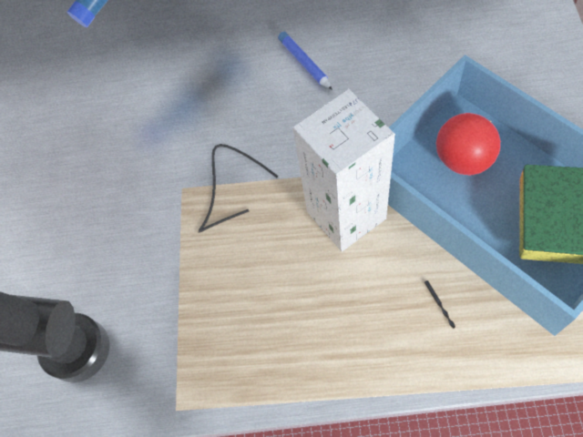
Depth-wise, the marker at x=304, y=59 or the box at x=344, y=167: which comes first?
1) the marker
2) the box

2

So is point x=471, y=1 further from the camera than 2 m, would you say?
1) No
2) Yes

1

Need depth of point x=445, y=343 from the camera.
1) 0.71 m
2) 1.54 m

1

